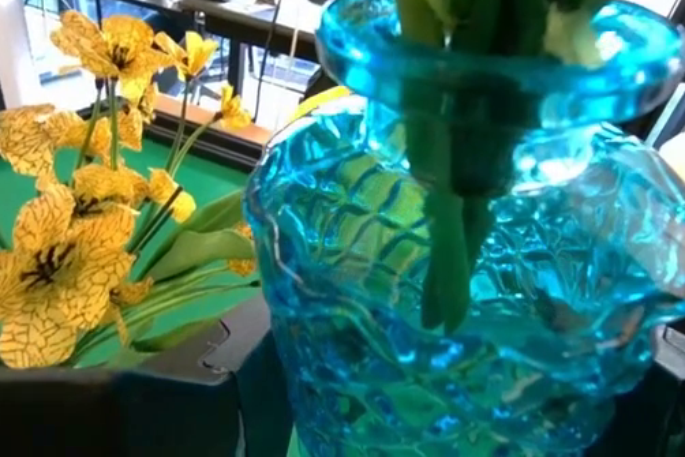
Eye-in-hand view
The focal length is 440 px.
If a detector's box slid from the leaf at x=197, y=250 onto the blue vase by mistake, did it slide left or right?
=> Right.
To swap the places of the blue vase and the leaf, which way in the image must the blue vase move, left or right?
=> Left.
